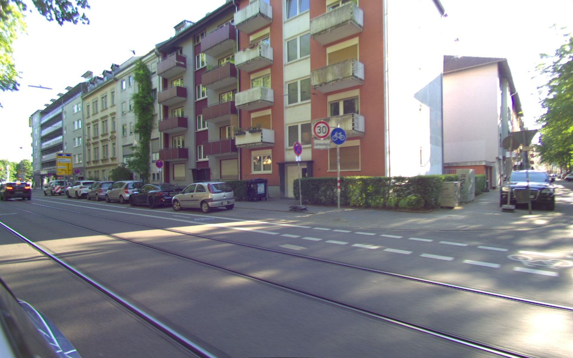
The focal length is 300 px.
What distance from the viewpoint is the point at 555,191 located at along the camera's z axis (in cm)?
1199

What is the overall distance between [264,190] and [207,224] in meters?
7.90

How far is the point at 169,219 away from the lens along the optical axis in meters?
12.7

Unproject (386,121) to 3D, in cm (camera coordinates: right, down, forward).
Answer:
(546, -287, 1551)

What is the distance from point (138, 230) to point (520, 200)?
1353cm

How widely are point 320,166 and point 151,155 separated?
72.3ft

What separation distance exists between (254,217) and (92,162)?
42.6 meters

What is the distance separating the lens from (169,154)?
92.9ft

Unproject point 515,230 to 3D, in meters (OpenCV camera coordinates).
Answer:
(6.31, 1.38, 8.05)

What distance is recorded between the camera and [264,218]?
12085 mm

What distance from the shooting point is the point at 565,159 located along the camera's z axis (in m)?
68.9

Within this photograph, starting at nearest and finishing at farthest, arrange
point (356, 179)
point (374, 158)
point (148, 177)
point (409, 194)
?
point (409, 194), point (356, 179), point (374, 158), point (148, 177)

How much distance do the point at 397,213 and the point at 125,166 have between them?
114 feet

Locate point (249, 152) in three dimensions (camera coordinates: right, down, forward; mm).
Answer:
(-2392, -1828, 21885)

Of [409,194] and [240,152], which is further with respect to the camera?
[240,152]

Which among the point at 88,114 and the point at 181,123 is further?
the point at 88,114

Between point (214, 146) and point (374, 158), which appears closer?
point (374, 158)

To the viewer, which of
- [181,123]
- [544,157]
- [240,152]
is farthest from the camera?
[544,157]

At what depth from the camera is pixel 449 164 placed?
25913 mm

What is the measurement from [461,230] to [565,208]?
30.6 feet

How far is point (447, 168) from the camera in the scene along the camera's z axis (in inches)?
1027

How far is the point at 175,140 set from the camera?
29.9 metres

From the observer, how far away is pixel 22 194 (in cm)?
2599
